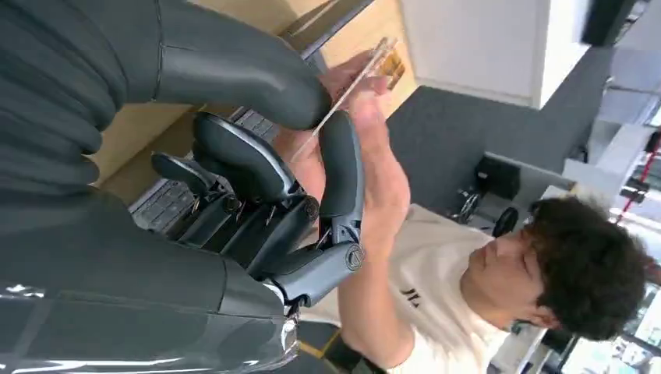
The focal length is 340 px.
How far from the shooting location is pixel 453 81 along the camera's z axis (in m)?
0.654

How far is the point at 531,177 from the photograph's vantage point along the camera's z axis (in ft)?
8.856

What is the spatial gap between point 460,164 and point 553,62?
227.2cm

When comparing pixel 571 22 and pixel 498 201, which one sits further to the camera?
pixel 498 201

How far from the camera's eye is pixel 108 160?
0.389 metres

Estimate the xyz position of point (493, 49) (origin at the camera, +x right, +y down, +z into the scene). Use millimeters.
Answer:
(266, -229, 547)

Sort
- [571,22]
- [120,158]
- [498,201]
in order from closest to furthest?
[120,158] < [571,22] < [498,201]

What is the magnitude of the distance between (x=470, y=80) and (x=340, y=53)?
0.252 meters

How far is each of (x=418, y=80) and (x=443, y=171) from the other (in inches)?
76.51

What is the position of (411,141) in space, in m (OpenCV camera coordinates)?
(0.506, -0.302, 2.113)

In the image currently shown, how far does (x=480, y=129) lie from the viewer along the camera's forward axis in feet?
8.759

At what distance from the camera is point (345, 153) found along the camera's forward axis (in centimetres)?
13.8

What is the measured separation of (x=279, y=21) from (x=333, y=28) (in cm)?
27.3

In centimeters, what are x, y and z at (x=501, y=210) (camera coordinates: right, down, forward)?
(140.8, 17.5, 277.2)

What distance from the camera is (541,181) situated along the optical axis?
2.657 meters

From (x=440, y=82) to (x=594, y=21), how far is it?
252mm

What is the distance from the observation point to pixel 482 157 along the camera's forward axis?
2.908 metres

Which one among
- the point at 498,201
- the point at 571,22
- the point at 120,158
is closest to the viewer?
the point at 120,158

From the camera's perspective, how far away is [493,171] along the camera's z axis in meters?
2.820

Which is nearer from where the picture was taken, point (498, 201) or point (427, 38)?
point (427, 38)

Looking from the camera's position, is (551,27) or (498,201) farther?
(498,201)

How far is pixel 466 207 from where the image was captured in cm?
288.5

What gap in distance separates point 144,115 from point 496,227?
2817mm
